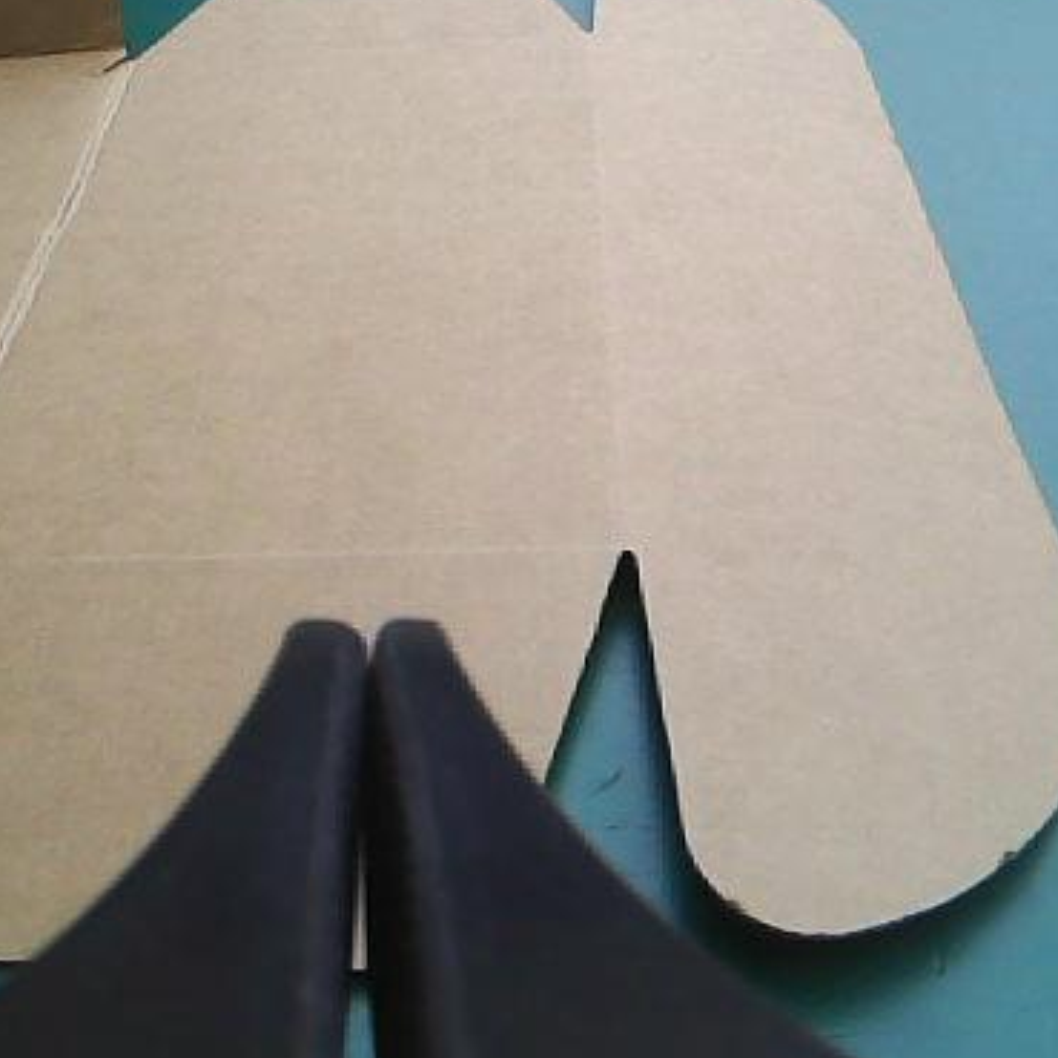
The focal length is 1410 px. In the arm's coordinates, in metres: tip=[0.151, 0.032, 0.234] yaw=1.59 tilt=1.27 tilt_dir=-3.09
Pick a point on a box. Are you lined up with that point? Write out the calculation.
Box: pixel (354, 302)
Where the gripper would land if lowered vertically: below the picture
Error right in the picture ≈ -0.015 m
Error up in the picture ≈ 0.274 m
Picture right, in the arm's axes = (cos(yaw), sin(yaw)) = (cos(1.59), sin(1.59)) = (-0.019, 1.000)
Picture up, in the arm's axes = (-sin(yaw), cos(yaw)) = (-1.000, -0.019)
Move = error right × picture right + error up × picture up = -0.015 × (-0.019, 1.000) + 0.274 × (-1.000, -0.019) = (-0.274, -0.020) m
Target = tip + move = (0.151, 0.032) + (-0.274, -0.020) = (-0.123, 0.012) m
Distance to move = √((-0.274)² + (-0.020)²) = 0.275 m
Lined up (within 0.02 m)? 0.275 ≥ 0.02, so no
